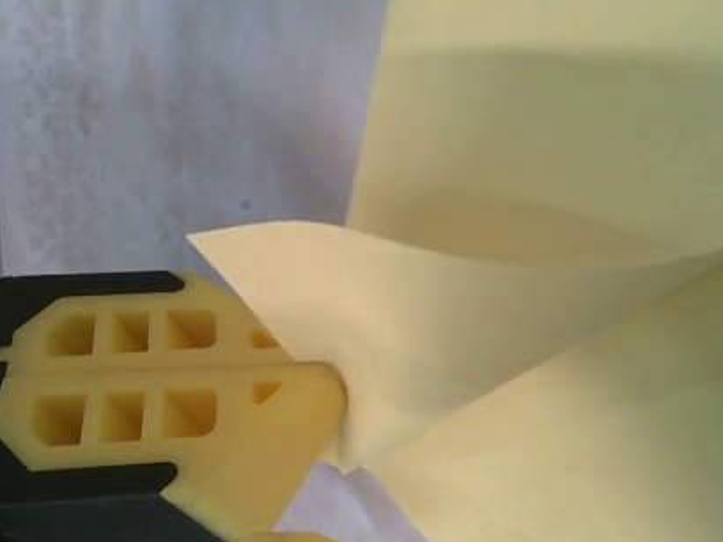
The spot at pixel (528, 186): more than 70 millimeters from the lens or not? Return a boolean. True
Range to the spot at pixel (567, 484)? 118 millimeters.
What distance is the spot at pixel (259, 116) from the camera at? 188 millimeters.
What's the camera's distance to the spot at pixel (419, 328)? 110 millimeters.
